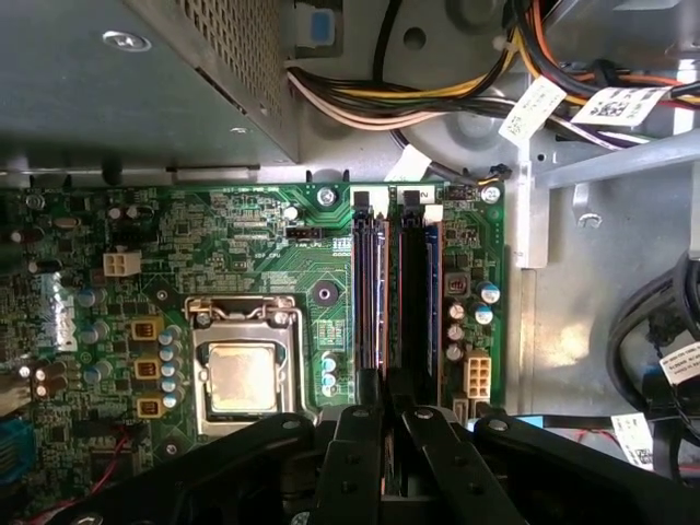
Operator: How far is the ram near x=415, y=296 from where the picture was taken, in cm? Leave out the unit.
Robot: 17.1
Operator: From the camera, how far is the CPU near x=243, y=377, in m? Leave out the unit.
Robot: 0.197
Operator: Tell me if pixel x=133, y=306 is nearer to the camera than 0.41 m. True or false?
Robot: true
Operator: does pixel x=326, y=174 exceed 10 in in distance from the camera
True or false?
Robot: false
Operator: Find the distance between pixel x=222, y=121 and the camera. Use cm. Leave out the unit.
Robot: 11.4
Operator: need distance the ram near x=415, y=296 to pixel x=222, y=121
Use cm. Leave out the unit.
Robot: 9.7
